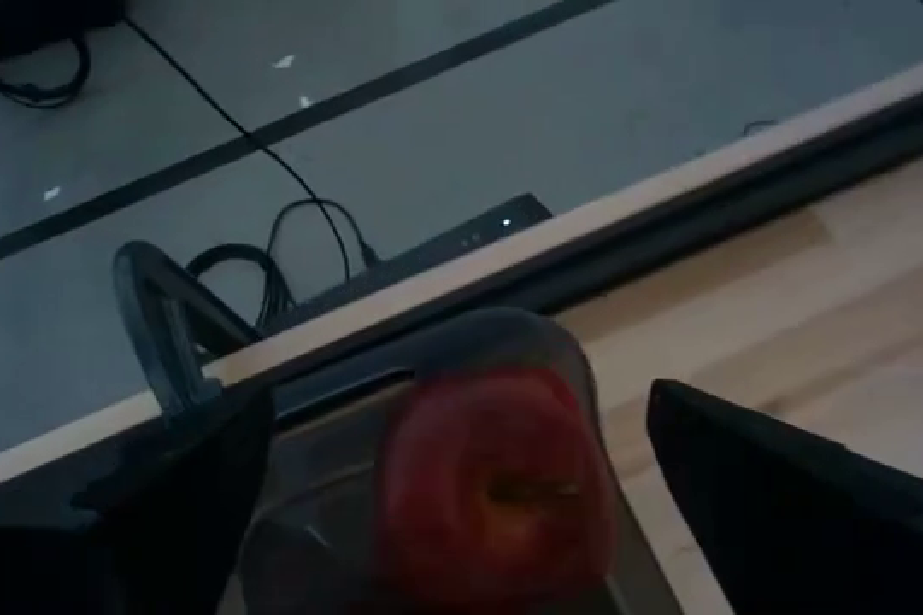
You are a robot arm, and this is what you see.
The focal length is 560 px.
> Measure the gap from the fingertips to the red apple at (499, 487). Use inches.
1.0 in
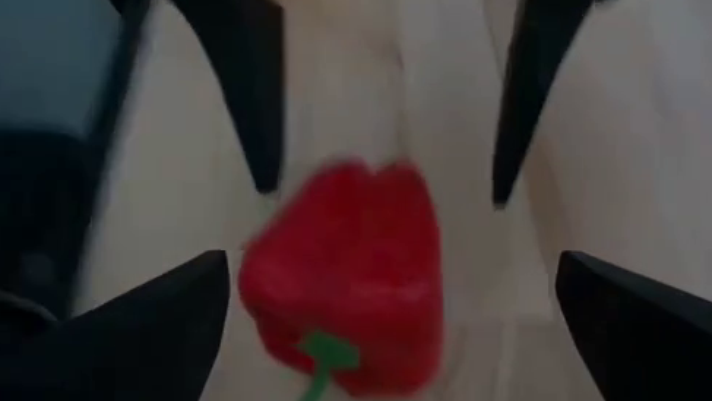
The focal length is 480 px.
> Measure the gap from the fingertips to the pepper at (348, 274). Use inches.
1.0 in
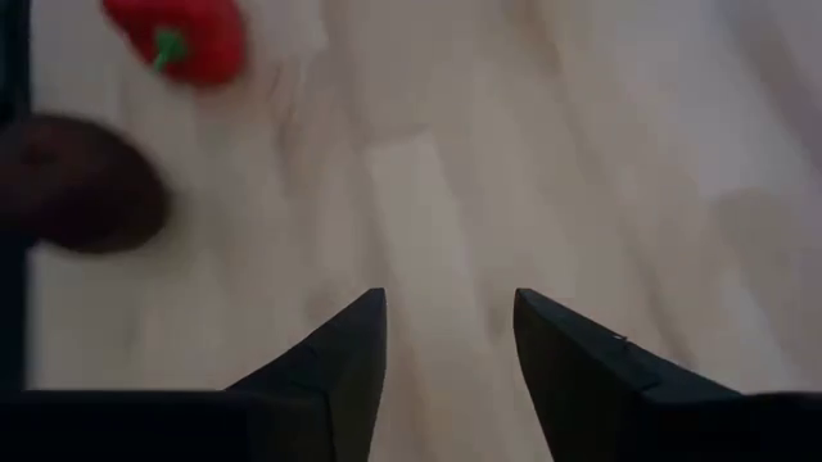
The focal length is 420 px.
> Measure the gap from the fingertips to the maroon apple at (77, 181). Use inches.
6.8 in
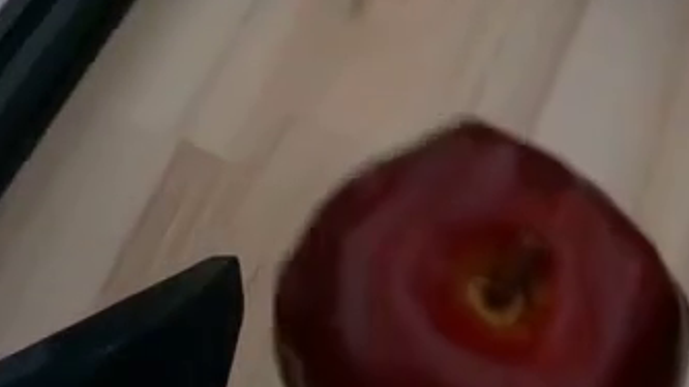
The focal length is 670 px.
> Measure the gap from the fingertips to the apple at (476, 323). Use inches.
0.7 in
